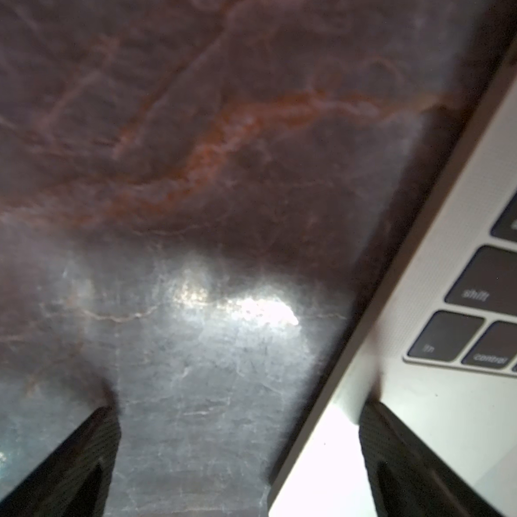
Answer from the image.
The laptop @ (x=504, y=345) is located 3 inches from the end effector's fingertips.
